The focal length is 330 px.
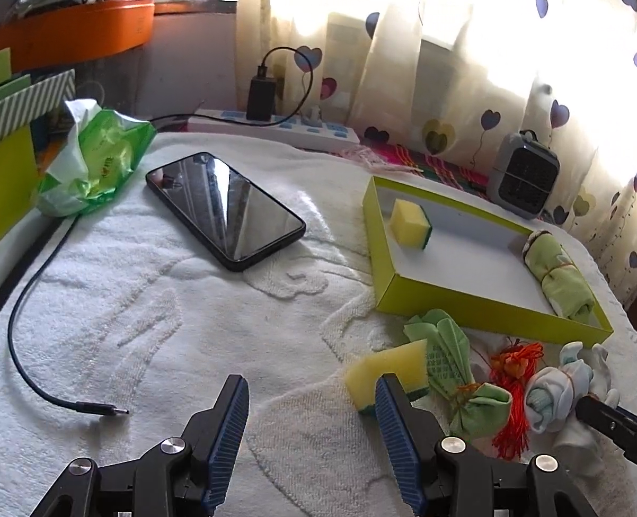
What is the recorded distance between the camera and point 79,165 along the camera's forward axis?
23.3 centimetres

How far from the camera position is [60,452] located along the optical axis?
0.103 metres

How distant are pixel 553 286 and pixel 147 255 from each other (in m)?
0.379

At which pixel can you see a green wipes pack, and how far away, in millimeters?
[98,155], 262 millimeters

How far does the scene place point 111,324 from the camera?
16.7 cm

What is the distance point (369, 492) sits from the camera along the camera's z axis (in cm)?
13.0

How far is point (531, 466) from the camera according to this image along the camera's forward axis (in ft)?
0.187

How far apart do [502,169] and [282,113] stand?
14.77 inches

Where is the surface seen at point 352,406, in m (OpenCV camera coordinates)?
(0.019, 0.081, 0.167)

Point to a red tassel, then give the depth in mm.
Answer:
[514,377], 184 mm

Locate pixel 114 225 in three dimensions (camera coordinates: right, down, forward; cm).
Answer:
(-17.3, -3.3, 23.9)

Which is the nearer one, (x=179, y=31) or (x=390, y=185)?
(x=390, y=185)

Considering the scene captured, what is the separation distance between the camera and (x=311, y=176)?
0.354m

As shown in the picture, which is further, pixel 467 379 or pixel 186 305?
pixel 186 305

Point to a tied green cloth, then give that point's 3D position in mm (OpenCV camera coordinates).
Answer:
[460,377], at (84, 67, 168)

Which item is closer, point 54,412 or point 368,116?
point 54,412

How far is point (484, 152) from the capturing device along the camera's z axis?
56.3 cm

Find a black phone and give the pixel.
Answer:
(226,211)

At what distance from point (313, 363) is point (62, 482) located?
0.151 metres

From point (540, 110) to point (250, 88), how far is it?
54.3cm

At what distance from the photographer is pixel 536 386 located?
0.180 m

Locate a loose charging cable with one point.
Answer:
[11, 347]

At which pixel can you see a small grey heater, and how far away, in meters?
(529, 176), 0.443 meters
